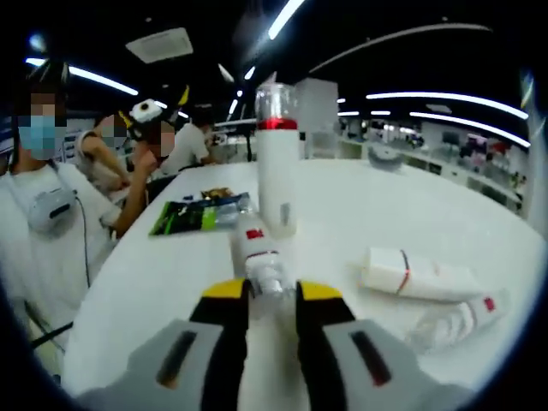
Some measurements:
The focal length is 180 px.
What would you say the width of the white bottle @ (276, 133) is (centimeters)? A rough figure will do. 4 centimeters
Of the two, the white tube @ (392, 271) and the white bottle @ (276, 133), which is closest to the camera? the white tube
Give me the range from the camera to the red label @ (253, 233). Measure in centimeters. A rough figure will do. 16 centimeters
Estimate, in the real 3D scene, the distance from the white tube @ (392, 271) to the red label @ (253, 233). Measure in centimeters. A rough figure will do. 12 centimeters
